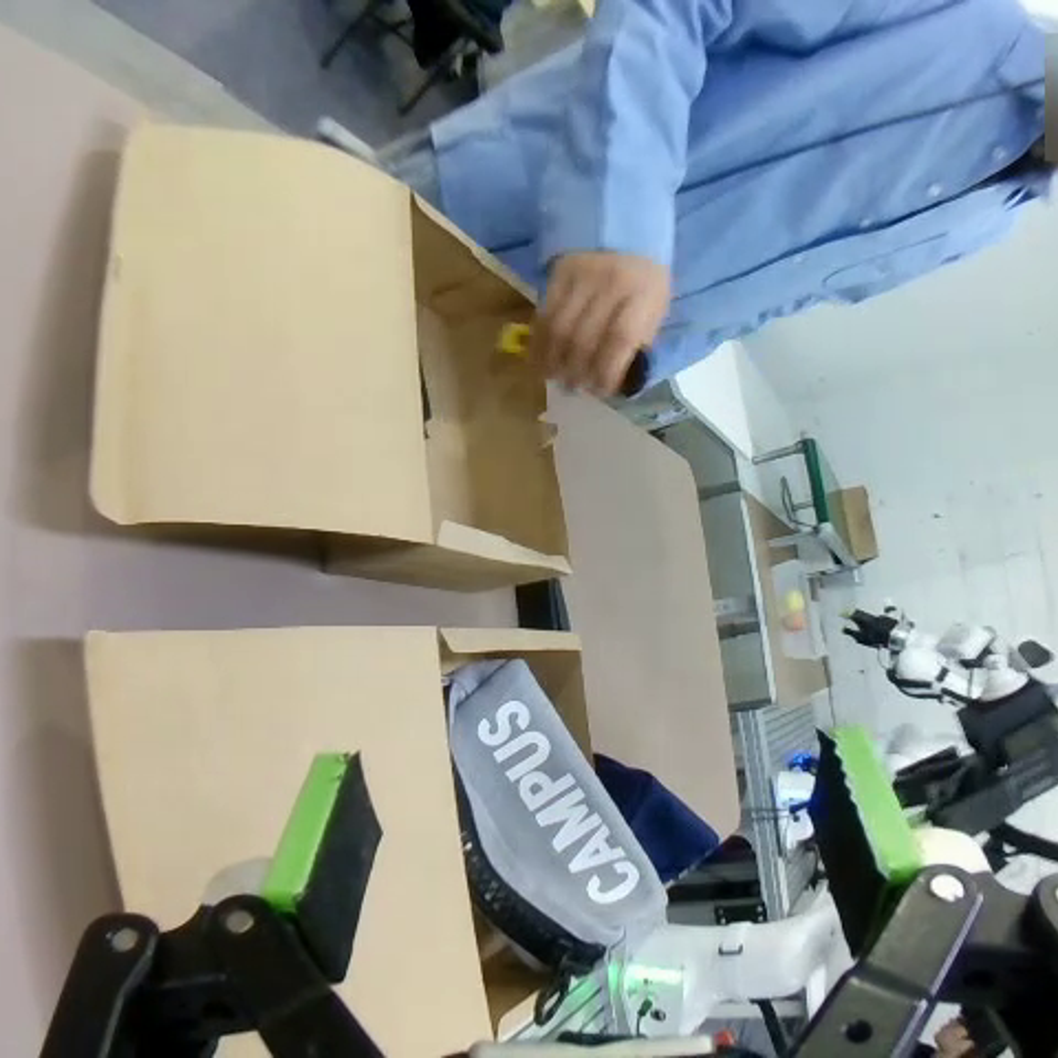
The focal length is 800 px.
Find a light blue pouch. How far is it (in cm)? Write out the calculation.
Location: (549, 803)
Edges: (480, 847), (597, 775)
Span in the image = √((597 - 480)² + (847 - 775)²) = 137 px
Real span ≈ 9.1 cm
Distance = focal length × real span / span in the image = 800 × 9.1 / 137 = 53.1 cm
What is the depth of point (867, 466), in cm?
383.0
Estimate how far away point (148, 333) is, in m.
0.34
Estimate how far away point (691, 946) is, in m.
1.04
